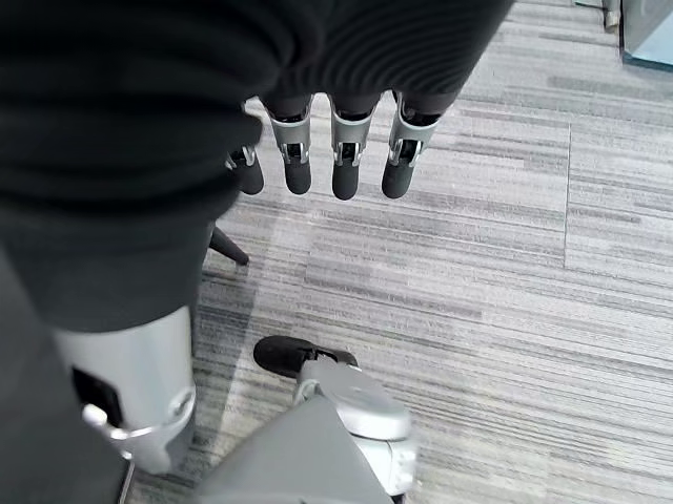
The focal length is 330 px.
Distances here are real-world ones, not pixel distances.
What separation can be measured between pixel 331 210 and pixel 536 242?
0.374m

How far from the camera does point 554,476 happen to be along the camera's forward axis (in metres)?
0.506

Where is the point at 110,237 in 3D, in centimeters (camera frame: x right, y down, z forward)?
(-3.3, -0.5, 5.3)

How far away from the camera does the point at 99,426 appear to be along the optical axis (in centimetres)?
8.1

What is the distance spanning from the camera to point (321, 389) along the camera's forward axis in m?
0.333

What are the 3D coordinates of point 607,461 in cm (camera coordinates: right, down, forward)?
(43.7, 29.5, 50.3)

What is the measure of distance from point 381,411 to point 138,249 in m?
0.282

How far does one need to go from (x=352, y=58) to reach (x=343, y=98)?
0.020 metres

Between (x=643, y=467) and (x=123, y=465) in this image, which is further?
(x=643, y=467)

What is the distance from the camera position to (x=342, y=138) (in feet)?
0.486

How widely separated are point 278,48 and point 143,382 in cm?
7.3

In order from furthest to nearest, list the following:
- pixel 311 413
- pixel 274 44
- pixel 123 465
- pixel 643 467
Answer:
pixel 643 467
pixel 123 465
pixel 311 413
pixel 274 44

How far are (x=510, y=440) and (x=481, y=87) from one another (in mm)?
670

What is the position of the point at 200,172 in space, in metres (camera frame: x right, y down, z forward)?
(-0.021, -0.017, 0.059)

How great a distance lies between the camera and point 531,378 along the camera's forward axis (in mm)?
540

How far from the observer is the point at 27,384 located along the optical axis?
229 mm

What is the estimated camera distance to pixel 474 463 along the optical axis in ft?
1.708

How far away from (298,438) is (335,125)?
0.588 feet

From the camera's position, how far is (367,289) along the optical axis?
1.985 ft

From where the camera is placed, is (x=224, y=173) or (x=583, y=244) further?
(x=583, y=244)

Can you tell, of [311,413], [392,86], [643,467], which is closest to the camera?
[392,86]

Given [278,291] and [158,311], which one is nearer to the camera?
[158,311]

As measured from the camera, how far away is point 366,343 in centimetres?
57.9
